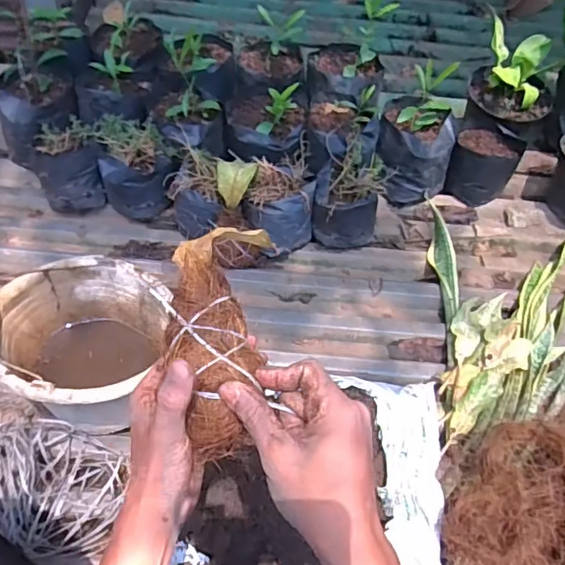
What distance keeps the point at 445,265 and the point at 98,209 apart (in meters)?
0.66

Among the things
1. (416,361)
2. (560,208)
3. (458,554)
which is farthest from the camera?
(560,208)

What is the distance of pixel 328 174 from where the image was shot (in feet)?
3.17

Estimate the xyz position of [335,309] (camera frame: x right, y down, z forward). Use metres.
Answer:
(0.093, 0.048, 0.927)

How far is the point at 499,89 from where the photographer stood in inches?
42.83

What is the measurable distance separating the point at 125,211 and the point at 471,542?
2.594 ft

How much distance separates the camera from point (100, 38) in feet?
3.65

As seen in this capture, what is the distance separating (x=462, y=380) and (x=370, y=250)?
0.31 metres

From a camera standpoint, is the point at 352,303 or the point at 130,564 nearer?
the point at 130,564

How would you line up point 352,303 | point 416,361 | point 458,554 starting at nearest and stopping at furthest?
point 458,554 → point 416,361 → point 352,303

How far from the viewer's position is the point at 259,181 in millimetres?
935

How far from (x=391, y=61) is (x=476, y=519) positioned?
1130 mm

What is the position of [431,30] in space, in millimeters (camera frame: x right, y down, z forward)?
(400, -676, 1461)

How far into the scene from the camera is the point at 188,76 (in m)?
0.97

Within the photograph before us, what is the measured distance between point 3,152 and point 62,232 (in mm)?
289

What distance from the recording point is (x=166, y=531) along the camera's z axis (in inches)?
13.72

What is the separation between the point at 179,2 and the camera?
4.853 ft

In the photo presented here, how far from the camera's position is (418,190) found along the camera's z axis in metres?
1.04

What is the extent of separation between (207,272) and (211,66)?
75.1 centimetres

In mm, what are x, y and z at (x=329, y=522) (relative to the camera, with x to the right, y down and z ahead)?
(29, 146, 313)

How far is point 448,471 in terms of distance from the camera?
73.0cm

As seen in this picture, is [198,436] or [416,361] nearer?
[198,436]

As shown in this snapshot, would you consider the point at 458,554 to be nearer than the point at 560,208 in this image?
Yes
